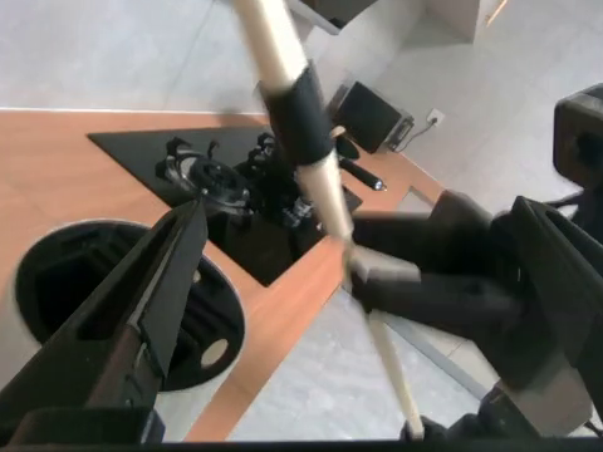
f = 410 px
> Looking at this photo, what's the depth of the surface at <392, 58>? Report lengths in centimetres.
195
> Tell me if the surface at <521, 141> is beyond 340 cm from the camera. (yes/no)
No.
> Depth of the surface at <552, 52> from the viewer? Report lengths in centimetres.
169
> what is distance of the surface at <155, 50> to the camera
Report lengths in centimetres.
77
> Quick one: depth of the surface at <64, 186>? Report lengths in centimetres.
59
